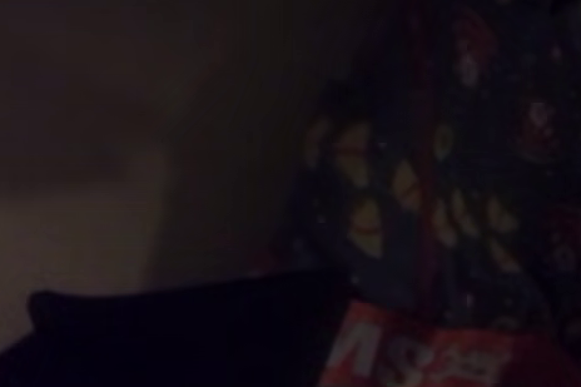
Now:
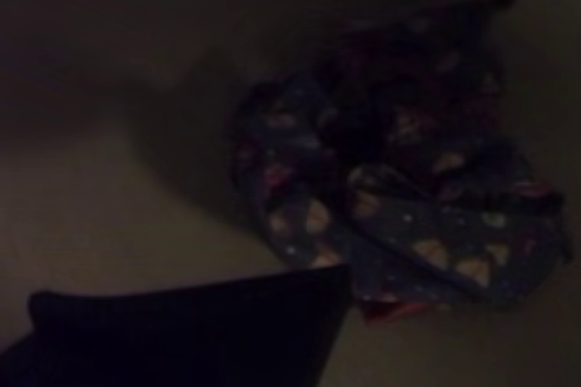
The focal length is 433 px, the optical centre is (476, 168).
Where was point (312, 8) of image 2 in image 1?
[208, 205]
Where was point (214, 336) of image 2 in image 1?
on the gripper
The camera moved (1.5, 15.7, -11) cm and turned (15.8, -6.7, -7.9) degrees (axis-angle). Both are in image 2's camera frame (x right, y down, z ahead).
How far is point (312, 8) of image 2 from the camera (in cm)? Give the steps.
Same point in image 1: (208, 205)
Lens distortion: too large to triangulate
Depth ≈ 27.1 cm
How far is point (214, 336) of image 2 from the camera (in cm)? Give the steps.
Same point in image 1: it moves with the camera, so can't triangulate
Depth ≈ 5.3 cm
